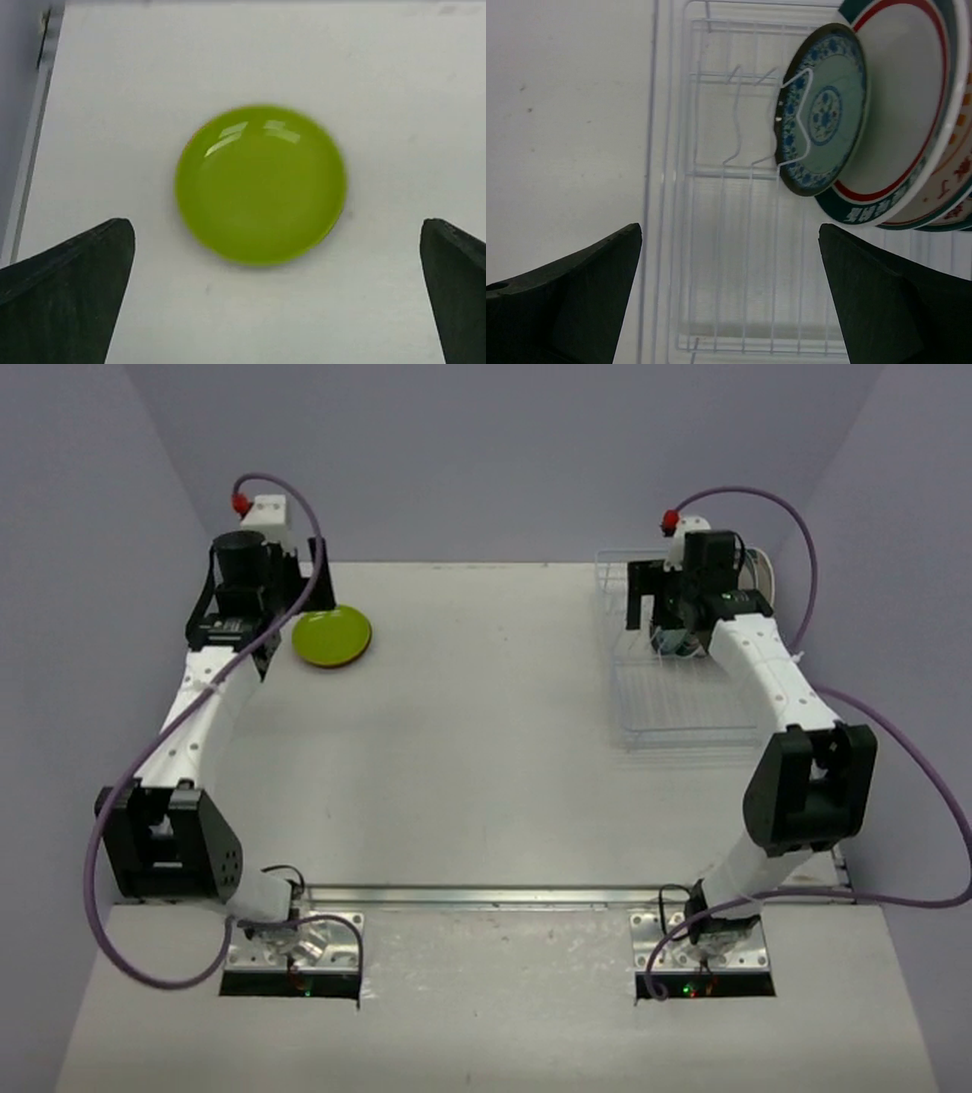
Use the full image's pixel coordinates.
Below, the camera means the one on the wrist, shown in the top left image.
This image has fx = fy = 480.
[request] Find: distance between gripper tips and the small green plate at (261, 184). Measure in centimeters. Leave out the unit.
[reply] 28.6
